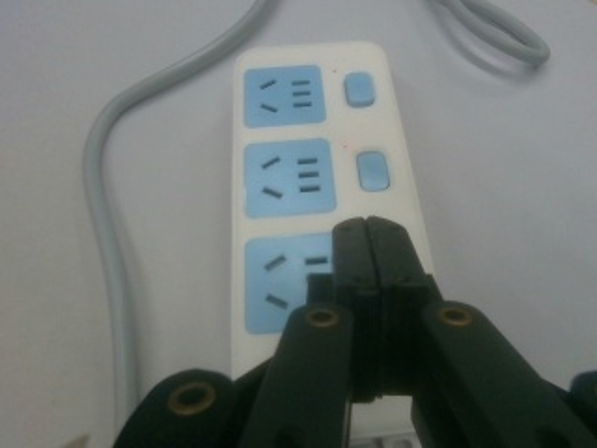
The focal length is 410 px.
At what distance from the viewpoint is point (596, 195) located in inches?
7.00

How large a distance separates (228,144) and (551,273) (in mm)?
158

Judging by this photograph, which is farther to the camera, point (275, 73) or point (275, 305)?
point (275, 73)

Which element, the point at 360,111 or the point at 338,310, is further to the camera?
the point at 360,111

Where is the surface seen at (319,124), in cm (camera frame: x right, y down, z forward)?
(0.9, -4.1, 16.7)

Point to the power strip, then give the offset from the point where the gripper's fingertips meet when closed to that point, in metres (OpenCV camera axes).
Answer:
(308, 187), offset (-0.013, -0.022, 0.043)

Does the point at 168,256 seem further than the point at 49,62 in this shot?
No

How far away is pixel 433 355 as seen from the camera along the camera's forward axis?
0.212 ft

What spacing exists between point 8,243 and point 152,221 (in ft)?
0.20

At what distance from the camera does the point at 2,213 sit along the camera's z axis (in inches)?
7.56

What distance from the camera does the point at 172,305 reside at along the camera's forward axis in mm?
168

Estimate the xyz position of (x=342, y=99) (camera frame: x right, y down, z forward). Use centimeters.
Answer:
(1.9, -5.3, 17.3)

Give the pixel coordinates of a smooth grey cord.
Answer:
(111, 245)

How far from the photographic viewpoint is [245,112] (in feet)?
0.56

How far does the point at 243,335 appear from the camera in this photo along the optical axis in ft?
0.43

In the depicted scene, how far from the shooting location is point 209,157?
19.9cm

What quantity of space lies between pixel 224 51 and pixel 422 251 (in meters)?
0.16

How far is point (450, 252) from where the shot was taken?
170 millimetres
